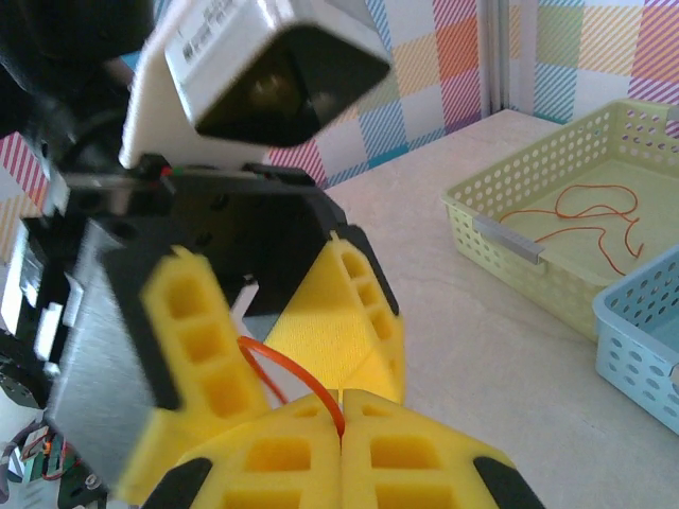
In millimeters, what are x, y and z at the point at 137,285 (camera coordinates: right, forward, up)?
(-42, 89, -6)

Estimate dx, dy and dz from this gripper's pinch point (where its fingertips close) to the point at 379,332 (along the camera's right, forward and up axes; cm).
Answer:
(1.4, 5.5, 0.8)

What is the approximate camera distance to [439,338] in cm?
41.1

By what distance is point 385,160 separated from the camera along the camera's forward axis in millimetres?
807

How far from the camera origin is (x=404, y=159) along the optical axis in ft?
2.363

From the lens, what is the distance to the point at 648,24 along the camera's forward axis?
0.530 m

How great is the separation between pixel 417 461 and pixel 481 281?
0.410 metres

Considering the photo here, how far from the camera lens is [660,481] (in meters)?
0.275

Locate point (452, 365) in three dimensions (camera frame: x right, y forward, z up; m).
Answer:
(0.109, 0.384, -0.101)

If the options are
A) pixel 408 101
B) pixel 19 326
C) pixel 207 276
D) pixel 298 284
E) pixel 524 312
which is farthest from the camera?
pixel 408 101

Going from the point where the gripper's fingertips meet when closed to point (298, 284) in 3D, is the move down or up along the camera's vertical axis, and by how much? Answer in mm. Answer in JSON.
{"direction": "up", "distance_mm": 24}

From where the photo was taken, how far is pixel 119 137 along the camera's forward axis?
142 mm

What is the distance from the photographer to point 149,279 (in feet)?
0.299

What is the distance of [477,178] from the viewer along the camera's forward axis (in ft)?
1.543

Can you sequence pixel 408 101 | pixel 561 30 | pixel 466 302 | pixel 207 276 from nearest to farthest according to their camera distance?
pixel 207 276 → pixel 466 302 → pixel 561 30 → pixel 408 101

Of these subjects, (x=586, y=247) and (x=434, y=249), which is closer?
(x=586, y=247)

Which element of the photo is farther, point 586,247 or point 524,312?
point 586,247

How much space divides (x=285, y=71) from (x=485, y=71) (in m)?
0.815

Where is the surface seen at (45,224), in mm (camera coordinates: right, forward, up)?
(-80, 114, 9)

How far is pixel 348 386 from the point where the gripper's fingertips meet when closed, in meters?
0.052

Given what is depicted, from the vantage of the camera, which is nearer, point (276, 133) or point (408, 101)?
point (276, 133)

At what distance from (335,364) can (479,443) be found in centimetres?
8.3

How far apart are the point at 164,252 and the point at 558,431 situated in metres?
0.331

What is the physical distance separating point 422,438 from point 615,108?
0.599 meters

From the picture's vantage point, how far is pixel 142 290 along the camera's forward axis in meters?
0.089

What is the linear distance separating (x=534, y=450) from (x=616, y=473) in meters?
0.052

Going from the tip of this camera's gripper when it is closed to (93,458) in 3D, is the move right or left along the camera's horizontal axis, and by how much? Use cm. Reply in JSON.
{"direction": "left", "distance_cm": 5.8}
